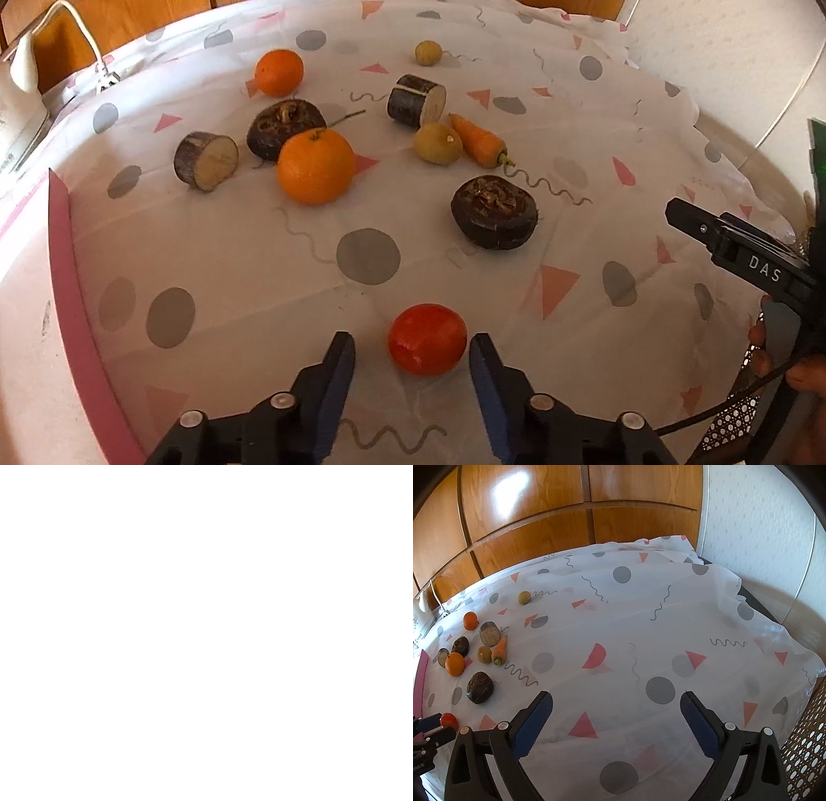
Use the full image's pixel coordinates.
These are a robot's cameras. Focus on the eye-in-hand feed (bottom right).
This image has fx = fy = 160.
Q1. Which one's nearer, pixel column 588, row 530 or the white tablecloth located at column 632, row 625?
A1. The white tablecloth located at column 632, row 625

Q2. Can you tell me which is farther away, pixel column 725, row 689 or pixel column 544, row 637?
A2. Pixel column 544, row 637

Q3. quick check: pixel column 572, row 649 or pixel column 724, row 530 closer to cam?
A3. Pixel column 572, row 649

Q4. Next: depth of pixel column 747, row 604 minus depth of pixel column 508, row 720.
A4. Approx. 127 millimetres

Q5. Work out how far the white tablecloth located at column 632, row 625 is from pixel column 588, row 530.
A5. Approx. 361 millimetres

